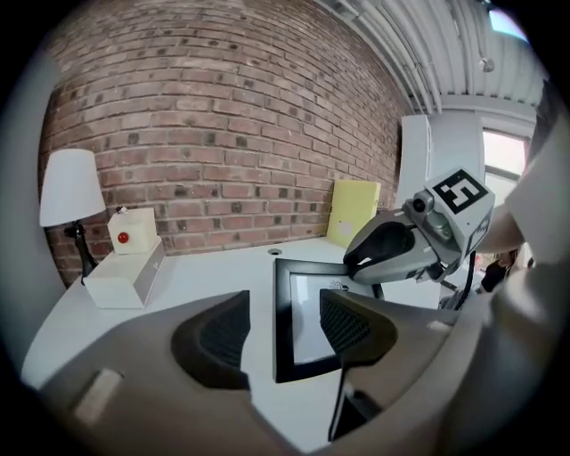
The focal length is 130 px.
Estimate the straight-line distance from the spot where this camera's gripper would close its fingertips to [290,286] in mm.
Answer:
9

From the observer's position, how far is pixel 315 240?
0.693 m

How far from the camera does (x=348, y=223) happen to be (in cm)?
61.2

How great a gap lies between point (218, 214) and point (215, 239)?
0.094 meters

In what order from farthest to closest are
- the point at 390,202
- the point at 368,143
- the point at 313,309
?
1. the point at 390,202
2. the point at 368,143
3. the point at 313,309

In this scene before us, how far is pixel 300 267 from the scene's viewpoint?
0.134 meters

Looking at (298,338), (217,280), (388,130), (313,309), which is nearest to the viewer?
(298,338)

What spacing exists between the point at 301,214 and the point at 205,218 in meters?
0.409

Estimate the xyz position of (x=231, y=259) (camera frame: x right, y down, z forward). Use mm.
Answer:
(-183, 112, 436)

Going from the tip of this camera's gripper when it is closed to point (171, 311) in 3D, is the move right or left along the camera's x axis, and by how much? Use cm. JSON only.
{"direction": "left", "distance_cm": 6.0}

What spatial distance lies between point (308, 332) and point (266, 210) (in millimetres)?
475

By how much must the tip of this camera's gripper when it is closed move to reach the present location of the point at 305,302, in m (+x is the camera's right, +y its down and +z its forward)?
(0.011, 0.017, 0.004)

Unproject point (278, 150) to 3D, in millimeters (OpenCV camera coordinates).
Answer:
(-24, -299, 480)

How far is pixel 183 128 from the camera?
0.986 ft

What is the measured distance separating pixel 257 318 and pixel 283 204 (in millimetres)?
435

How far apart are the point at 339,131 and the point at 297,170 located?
36.4 cm

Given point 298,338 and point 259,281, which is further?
point 259,281

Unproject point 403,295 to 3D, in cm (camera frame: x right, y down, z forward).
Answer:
(35.9, 20.7, 30.3)

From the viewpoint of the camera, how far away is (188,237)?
0.410 metres

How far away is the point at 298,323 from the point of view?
9.9 cm

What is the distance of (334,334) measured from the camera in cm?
7.3

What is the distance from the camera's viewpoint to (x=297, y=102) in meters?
0.448

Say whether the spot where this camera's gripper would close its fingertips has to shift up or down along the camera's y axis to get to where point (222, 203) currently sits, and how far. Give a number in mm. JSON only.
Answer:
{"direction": "up", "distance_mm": 135}

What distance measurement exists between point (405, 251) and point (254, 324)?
0.275 metres

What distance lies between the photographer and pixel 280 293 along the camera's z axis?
0.108m

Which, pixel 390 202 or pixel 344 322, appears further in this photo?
pixel 390 202

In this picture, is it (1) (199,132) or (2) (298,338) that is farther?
(1) (199,132)
